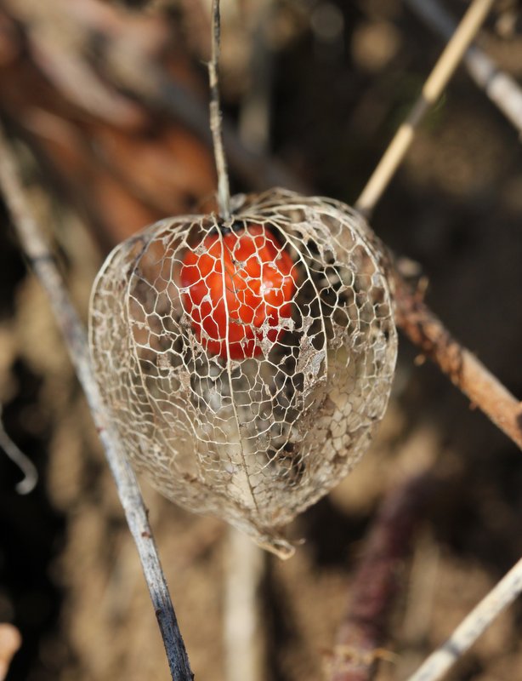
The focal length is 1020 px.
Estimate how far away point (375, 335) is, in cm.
13.0
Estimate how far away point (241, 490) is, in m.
0.128
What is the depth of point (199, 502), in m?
0.137
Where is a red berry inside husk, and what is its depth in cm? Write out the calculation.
Position in the image: (238, 290)
Opposite edges: (224, 357), (253, 224)
Span in pixels = √((253 − 224)² + (357 − 224)²) = 136 px
Real span ≈ 1.7 cm
Distance from the camera = focal length × real span ÷ span in pixels = 1020 × 1.7 ÷ 136 = 12.8 cm
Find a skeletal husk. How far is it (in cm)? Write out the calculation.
Position in the image: (260, 397)
Opposite edges: (189, 509), (321, 200)
Span in pixels = √((321 − 189)² + (509 − 200)²) = 336 px
Real span ≈ 4.3 cm
Distance from the camera = focal length × real span ÷ span in pixels = 1020 × 4.3 ÷ 336 = 13.1 cm
